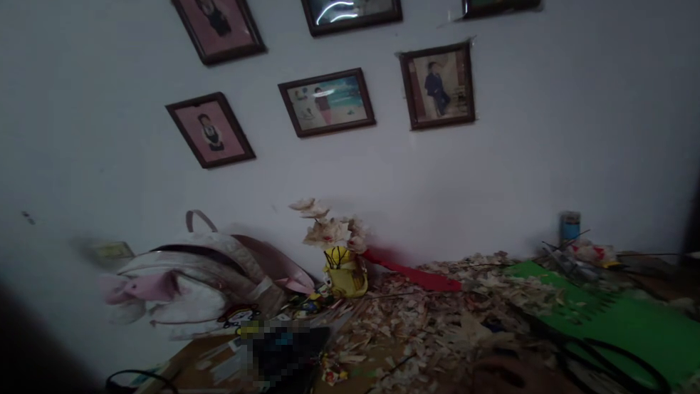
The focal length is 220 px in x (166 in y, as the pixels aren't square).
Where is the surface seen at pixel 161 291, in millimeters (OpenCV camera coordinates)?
(-337, 232, 446)

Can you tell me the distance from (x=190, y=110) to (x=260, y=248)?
50.0 centimetres

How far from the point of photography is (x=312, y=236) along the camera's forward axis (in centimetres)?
38.7

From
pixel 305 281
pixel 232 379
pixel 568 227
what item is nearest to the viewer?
pixel 232 379

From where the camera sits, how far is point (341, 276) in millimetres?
566

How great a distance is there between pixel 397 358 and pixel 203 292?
40.1cm

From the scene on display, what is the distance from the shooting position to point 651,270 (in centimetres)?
39.6

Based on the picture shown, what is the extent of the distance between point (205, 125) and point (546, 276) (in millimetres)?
987

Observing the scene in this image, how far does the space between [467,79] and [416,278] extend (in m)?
0.652

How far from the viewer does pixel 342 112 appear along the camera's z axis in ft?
1.932

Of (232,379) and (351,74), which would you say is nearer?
(232,379)

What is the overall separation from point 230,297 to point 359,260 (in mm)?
305

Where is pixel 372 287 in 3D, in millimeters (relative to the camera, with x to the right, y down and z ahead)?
(61, 341, 589)

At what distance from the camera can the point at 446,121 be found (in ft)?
1.770

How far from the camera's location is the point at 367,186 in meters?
0.628

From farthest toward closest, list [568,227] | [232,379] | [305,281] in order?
[305,281] → [568,227] → [232,379]

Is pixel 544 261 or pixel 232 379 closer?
pixel 232 379

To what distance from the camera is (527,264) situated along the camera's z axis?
0.489m

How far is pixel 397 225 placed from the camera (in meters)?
0.636

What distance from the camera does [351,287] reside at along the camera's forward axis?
0.572 meters

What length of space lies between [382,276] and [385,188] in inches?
13.88

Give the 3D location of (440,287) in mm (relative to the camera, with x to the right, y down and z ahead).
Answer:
(224, 302, 495)

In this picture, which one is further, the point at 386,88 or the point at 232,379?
the point at 386,88
